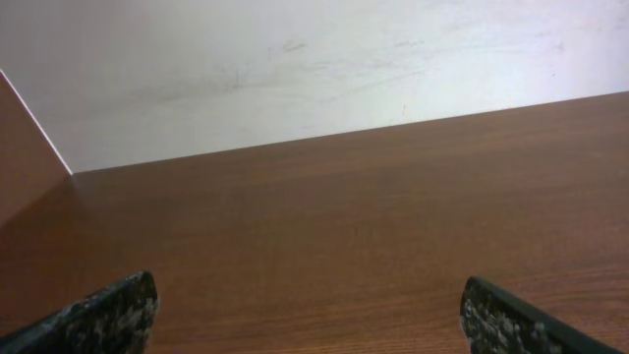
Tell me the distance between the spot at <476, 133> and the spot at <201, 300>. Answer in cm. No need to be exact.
48 centimetres.

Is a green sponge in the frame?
No.

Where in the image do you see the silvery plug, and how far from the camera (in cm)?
Not in the image.

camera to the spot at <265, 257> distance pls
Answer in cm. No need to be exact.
36 centimetres.

